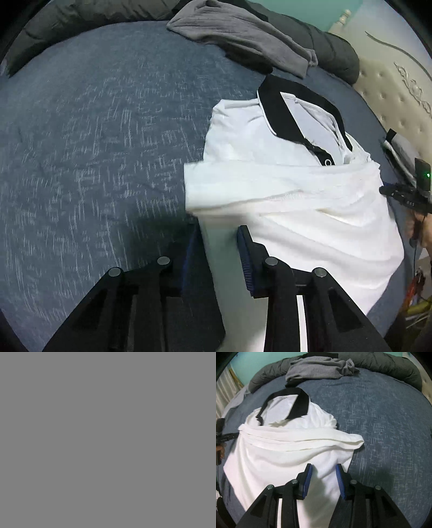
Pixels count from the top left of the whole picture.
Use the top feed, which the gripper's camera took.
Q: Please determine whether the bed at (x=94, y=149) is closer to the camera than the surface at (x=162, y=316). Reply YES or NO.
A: NO
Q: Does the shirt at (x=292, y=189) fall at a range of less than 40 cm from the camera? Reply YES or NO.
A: YES
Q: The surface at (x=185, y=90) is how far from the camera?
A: roughly 19 cm
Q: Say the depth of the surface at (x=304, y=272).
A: roughly 7 cm
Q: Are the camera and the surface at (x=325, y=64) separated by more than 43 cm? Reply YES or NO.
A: YES
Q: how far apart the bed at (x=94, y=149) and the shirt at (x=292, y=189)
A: roughly 19 cm
